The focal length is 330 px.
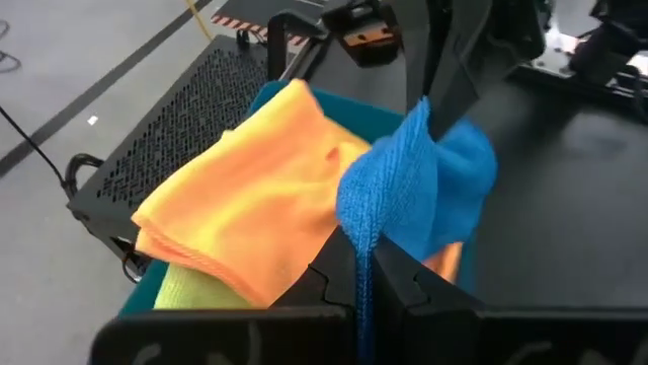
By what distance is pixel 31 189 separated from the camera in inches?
45.92

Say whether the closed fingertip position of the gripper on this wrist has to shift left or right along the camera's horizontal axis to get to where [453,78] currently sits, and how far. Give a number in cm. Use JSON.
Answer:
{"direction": "right", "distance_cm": 5.5}

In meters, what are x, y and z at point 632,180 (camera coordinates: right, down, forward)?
(0.328, -0.006, 0.348)

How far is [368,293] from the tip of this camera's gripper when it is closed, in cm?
2.5

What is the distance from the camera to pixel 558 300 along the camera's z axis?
266 millimetres

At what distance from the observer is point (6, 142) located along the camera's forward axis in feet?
4.125

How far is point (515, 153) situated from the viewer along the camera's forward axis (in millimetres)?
353

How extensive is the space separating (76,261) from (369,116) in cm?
116.6

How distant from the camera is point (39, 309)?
962 mm

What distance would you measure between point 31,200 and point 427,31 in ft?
4.818

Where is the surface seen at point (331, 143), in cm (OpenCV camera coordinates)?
(0.4, -3.5, 26.6)

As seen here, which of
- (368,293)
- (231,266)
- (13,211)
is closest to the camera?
(368,293)

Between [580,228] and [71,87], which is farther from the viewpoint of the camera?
[71,87]

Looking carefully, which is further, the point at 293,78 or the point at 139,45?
the point at 139,45

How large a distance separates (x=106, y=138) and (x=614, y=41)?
153.8 centimetres

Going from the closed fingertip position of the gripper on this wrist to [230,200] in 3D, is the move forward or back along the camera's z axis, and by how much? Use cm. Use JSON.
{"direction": "forward", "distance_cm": 10.6}

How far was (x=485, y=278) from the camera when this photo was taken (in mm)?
270

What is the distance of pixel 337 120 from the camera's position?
30.5 cm

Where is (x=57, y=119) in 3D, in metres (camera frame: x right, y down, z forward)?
(-1.108, -0.276, 1.333)

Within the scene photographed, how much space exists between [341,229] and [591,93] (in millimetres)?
493

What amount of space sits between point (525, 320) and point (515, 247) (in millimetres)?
296

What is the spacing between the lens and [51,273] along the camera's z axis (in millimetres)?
1018

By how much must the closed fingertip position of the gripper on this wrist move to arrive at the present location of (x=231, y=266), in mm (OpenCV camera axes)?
(-65, 27, 80)

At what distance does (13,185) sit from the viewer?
116.9 centimetres

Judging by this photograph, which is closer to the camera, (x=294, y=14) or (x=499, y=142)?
(x=499, y=142)

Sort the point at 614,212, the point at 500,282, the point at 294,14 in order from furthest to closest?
the point at 294,14
the point at 614,212
the point at 500,282

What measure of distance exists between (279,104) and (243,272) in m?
0.124
